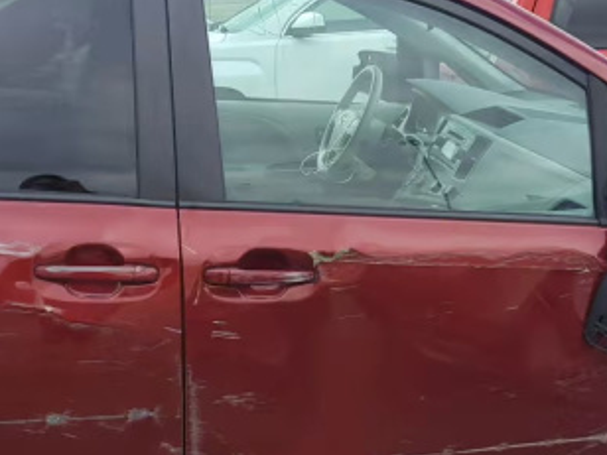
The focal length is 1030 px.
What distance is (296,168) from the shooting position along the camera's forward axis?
2426 mm

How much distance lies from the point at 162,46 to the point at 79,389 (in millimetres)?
762

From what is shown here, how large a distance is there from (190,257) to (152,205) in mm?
137

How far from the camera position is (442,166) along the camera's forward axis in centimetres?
255

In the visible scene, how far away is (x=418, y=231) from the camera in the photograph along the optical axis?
7.74 feet

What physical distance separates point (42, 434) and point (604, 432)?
134 centimetres

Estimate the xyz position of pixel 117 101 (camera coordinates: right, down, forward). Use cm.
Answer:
(-40, -27, 228)

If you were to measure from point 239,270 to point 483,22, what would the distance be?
861mm

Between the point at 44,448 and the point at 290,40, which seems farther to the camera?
the point at 290,40

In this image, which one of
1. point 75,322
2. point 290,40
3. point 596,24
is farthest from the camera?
point 596,24

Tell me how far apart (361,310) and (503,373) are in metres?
0.39

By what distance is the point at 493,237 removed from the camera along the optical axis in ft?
7.85

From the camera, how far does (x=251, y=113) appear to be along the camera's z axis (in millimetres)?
2492

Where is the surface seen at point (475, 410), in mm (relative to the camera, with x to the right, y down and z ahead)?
(413, 439, 2440)

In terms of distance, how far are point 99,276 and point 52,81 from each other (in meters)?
0.44

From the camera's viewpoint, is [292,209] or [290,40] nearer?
[292,209]

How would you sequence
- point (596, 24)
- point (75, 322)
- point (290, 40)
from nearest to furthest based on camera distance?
1. point (75, 322)
2. point (290, 40)
3. point (596, 24)

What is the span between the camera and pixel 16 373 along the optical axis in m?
2.20

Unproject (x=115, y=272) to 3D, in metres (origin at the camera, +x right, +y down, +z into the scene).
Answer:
(-0.39, 0.10, 2.20)

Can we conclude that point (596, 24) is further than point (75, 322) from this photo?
Yes

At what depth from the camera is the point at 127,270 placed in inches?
86.9

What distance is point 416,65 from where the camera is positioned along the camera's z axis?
8.98 feet

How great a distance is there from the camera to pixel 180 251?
223 centimetres
